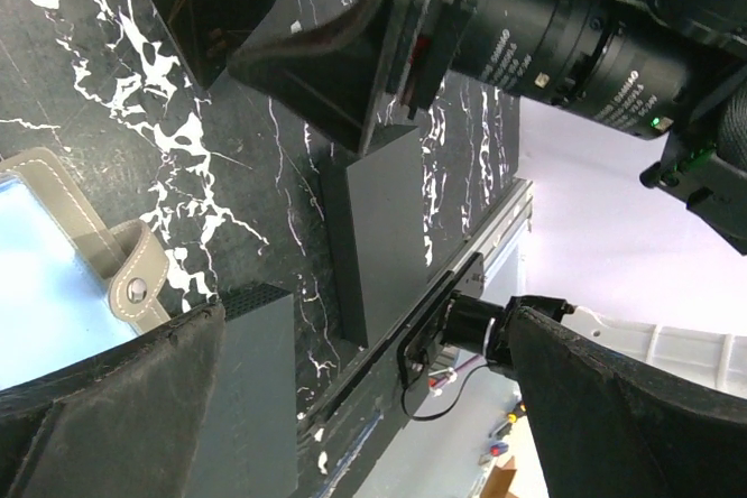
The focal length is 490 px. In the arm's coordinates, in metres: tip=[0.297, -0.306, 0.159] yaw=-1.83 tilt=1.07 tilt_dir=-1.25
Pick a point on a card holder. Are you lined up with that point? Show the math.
Card holder: at (36, 283)
Spot straight below the gripper: (164, 250)
Error right in the picture ~ -0.043 m
Error up in the picture ~ -0.003 m
Picture right, in the arm's axes = (cos(yaw), sin(yaw)) = (cos(-1.83), sin(-1.83)) = (-0.256, -0.967)
Picture up, in the arm's axes = (-sin(yaw), cos(yaw)) = (0.967, -0.256)
Move = error right * picture right + error up * picture up = -0.043 * (-0.256, -0.967) + (-0.003) * (0.967, -0.256) = (0.008, 0.042) m
Target = tip + move = (0.297, -0.306) + (0.008, 0.042) = (0.305, -0.264) m
Distance to move = sqrt(0.008**2 + 0.042**2) = 0.043 m
Lined up (within 0.02 m)? 0.043 >= 0.02, so no
